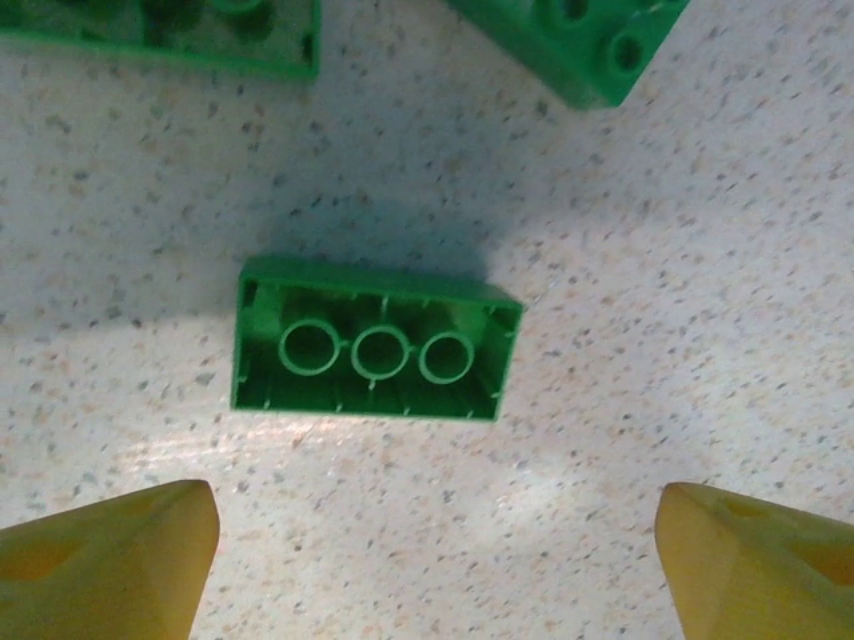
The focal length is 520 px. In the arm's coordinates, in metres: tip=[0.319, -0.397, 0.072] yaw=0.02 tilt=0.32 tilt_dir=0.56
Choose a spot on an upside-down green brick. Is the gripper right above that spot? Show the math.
Upside-down green brick: pixel (375, 340)
Going straight down, the gripper lands at: (396, 422)
Error right in the picture ≈ -0.004 m
Error up in the picture ≈ 0.019 m
Picture right, in the arm's axes = (cos(yaw), sin(yaw)) = (cos(0.02), sin(0.02)) = (1.000, 0.020)
Picture up, in the arm's axes = (-sin(yaw), cos(yaw)) = (-0.020, 1.000)
Move = error right × picture right + error up × picture up = -0.004 × (1.000, 0.020) + 0.019 × (-0.020, 1.000) = (-0.004, 0.019) m
Target = tip + move = (0.319, -0.397) + (-0.004, 0.019) = (0.315, -0.378) m
Distance to move = √((-0.004)² + 0.019²) = 0.019 m
Lined up (within 0.02 m)? 0.019 < 0.02, so yes
